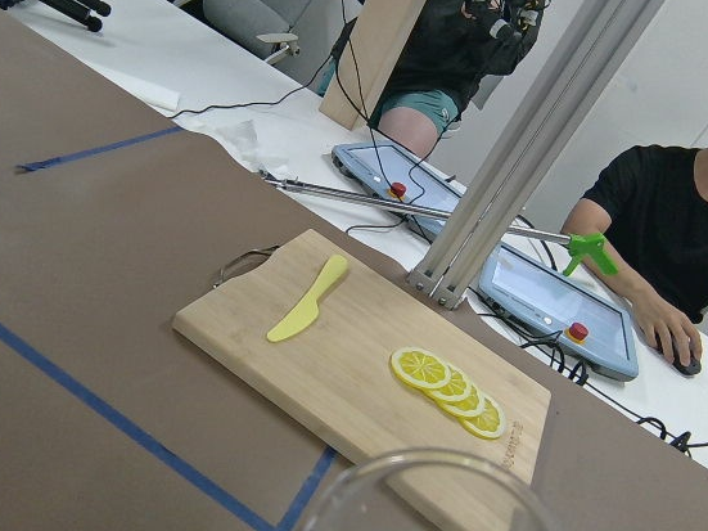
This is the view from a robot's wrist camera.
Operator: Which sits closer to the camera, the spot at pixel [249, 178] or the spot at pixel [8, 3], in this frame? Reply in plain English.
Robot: It looks like the spot at pixel [249, 178] is nearer.
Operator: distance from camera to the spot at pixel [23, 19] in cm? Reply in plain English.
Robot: Around 108.8 centimetres.
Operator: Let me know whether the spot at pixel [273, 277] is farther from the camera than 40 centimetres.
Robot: yes
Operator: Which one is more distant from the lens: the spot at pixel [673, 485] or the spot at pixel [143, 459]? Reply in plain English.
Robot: The spot at pixel [673, 485] is further away.
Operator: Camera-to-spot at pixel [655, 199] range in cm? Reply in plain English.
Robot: Its depth is about 142.6 centimetres.
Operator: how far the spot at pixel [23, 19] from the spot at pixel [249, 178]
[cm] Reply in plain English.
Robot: Just about 65.9 centimetres.
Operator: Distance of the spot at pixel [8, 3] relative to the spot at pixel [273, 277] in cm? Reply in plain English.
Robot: About 88.9 centimetres apart.
